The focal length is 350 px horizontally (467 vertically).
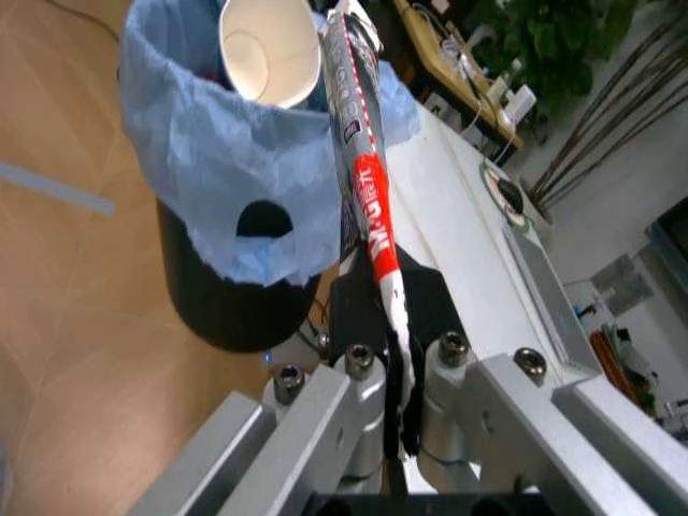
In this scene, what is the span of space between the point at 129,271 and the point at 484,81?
1915 mm

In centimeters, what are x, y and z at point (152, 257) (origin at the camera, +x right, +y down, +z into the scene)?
(-63.9, -0.9, 117.5)

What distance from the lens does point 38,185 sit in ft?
3.48

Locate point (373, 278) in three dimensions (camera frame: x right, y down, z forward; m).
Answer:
(0.010, 0.004, 0.111)

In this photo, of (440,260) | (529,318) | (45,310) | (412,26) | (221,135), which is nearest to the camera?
(221,135)

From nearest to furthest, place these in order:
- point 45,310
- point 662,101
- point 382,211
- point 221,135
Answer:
point 382,211
point 221,135
point 45,310
point 662,101

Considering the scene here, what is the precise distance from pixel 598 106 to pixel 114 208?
9.191ft

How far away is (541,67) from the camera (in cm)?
252.3

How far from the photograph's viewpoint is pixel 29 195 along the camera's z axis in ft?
3.39

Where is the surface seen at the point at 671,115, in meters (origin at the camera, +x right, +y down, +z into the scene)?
(2.161, -0.714, 2.266)

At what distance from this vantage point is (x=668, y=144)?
88.40 inches

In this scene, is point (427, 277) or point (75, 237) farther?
point (75, 237)

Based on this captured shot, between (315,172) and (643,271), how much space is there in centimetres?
273.3

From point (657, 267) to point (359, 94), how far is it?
2.79 m

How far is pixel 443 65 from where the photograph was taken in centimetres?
160.1

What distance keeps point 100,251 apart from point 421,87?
1.32 metres

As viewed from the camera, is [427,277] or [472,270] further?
[472,270]

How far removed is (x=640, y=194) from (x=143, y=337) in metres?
2.93

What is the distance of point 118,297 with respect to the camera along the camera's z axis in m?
1.06

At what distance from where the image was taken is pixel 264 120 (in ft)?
0.77

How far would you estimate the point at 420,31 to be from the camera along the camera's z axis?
166.3cm

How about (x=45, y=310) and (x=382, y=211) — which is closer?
(x=382, y=211)

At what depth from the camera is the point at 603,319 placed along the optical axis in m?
2.10
